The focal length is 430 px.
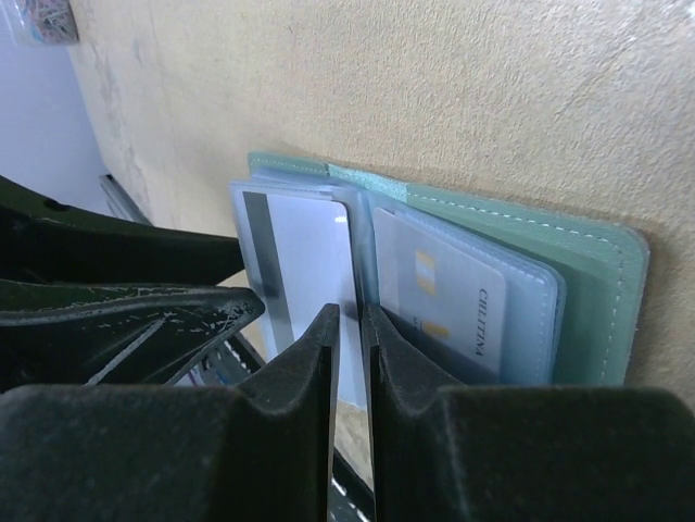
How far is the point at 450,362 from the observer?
0.114 metres

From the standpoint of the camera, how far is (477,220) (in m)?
0.099

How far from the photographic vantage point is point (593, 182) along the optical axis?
0.265 feet

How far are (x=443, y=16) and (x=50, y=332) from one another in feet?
0.491

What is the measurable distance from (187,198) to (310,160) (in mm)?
191

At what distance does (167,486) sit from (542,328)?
0.076 metres

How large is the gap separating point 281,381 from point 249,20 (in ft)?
0.468

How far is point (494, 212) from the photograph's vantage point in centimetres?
9.5

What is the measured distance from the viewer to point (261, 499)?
0.154 feet

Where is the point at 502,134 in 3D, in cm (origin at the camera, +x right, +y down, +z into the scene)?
(3.2, -2.9, 9.3)

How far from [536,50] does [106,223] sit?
0.168m

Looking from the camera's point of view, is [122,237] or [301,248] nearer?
[301,248]

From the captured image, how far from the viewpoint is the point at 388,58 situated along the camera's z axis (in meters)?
0.111

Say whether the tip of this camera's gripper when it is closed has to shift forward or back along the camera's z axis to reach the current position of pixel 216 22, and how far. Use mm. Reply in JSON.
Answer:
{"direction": "forward", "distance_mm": 32}

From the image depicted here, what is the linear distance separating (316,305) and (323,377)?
7.3 cm

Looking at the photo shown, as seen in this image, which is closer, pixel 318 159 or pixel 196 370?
pixel 318 159

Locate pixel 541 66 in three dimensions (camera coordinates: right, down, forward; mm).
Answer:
(36, -38, 81)

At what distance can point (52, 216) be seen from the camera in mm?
164

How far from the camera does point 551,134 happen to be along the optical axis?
0.084m

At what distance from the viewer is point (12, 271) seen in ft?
0.552

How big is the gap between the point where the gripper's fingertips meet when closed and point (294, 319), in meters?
0.033

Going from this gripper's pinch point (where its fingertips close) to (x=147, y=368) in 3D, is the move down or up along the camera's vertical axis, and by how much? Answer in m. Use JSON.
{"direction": "down", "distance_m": 0.023}

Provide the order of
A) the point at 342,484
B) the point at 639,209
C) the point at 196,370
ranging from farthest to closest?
the point at 196,370 > the point at 342,484 > the point at 639,209

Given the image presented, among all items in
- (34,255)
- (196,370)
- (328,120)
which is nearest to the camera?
(328,120)

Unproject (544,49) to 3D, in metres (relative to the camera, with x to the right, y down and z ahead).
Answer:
(0.036, -0.041, 0.080)

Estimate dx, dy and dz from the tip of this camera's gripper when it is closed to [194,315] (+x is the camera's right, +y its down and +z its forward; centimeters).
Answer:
(-5.8, 0.2, 0.9)

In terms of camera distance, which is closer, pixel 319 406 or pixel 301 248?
pixel 319 406
